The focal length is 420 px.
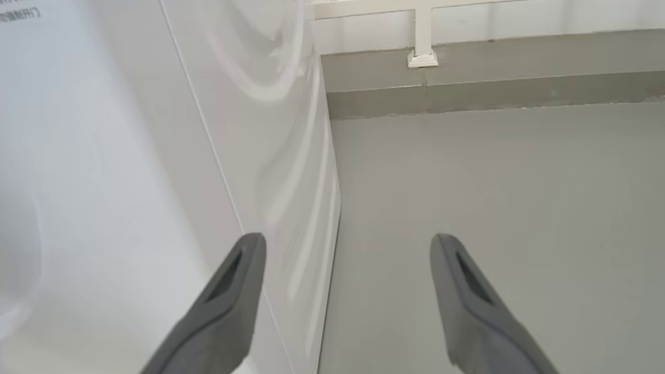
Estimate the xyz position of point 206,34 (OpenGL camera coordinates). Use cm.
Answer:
(-7.4, 9.0, -24.3)

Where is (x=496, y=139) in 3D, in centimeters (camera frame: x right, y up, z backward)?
(34.6, 9.9, -86.8)

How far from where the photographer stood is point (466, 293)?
3.26 inches

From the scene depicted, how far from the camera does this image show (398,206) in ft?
2.466

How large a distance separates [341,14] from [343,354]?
77.6 centimetres

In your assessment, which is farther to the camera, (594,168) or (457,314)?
(594,168)

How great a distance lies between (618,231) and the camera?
2.082 ft

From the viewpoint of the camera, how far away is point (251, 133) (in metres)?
0.312

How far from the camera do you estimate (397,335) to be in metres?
0.552

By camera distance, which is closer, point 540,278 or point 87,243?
point 87,243

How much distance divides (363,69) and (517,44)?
414 mm

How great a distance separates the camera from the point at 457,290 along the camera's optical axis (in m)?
0.083

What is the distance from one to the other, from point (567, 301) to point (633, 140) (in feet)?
1.457

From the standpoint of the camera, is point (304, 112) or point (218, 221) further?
point (304, 112)

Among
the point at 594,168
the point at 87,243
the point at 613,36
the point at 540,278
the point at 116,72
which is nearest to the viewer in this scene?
the point at 116,72

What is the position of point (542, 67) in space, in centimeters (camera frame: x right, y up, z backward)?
(49.2, 28.0, -95.9)

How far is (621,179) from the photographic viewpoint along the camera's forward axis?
0.724 m

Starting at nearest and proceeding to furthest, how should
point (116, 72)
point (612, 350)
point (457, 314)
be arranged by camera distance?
point (457, 314), point (116, 72), point (612, 350)

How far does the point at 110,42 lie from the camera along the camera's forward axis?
164mm

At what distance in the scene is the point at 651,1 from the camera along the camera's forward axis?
1013 mm

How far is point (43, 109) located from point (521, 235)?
652 millimetres

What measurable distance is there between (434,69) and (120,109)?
3.145 ft

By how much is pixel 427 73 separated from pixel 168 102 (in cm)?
90.0
